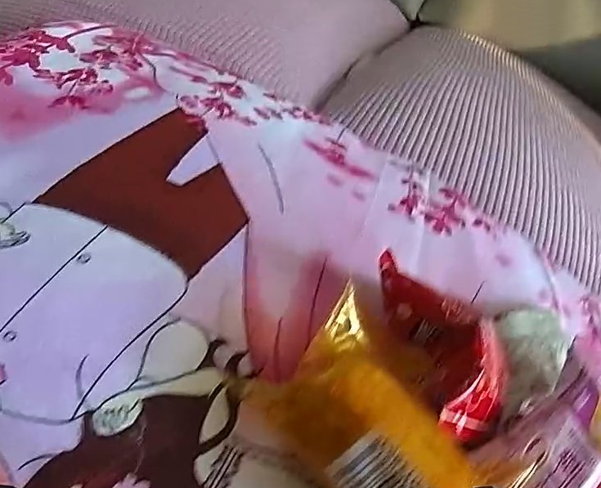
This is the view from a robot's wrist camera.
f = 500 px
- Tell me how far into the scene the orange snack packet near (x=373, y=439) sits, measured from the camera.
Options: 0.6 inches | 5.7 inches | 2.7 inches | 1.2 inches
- 5.7 inches
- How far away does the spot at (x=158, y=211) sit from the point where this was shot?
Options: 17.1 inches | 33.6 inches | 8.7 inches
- 8.7 inches
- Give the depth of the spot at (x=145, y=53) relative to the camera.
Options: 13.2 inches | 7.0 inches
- 13.2 inches
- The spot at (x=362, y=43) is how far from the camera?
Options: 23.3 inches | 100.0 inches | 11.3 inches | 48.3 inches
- 23.3 inches
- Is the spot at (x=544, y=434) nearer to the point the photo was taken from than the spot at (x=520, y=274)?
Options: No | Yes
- Yes
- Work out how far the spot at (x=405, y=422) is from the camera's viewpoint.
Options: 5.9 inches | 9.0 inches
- 5.9 inches
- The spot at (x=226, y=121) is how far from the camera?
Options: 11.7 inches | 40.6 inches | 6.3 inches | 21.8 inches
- 11.7 inches
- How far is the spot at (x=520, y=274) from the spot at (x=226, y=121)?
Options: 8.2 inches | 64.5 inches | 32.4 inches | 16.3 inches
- 8.2 inches
